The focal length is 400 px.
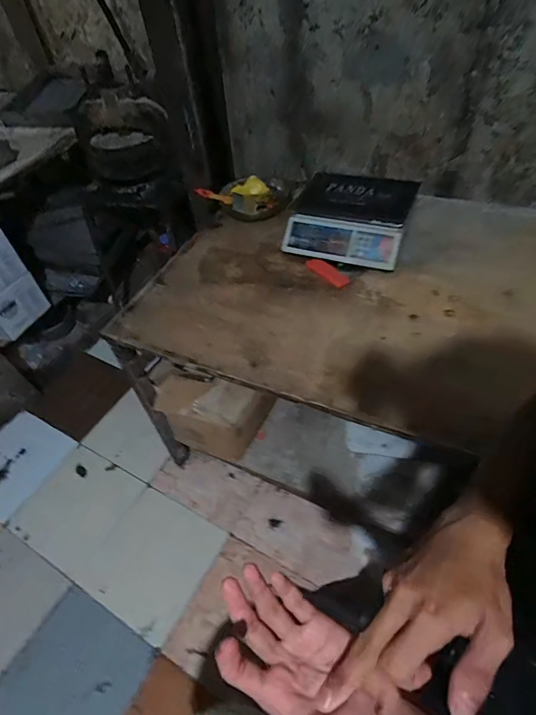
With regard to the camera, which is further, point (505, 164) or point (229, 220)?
point (505, 164)

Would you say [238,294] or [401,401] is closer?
[401,401]

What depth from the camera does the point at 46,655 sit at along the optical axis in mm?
1284

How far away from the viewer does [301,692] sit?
30.4cm

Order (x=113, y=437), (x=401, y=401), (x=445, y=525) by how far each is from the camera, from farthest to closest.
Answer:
(x=113, y=437)
(x=401, y=401)
(x=445, y=525)

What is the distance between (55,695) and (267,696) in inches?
53.54

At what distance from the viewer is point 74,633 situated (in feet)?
4.314

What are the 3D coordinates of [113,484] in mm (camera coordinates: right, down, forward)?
(-632, 520, 1640)

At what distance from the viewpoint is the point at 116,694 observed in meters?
1.215

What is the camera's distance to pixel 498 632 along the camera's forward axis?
29.0 cm

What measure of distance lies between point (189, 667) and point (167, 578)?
294 mm

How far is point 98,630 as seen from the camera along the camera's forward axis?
131.5 centimetres

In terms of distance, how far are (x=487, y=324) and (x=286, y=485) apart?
0.793 meters

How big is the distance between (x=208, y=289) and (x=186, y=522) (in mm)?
927

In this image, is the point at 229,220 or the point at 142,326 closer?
the point at 142,326

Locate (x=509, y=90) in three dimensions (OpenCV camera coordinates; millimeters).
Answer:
(794, -878, 1314)

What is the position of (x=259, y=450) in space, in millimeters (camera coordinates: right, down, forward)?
(-32, 333, 1428)

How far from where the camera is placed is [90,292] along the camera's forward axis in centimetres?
225.1

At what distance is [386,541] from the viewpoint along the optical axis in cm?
131.1

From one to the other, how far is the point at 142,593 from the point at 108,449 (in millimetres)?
594

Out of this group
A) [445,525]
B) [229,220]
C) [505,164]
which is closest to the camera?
[445,525]

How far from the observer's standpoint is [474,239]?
4.058 ft

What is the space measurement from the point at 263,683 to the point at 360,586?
1.128m
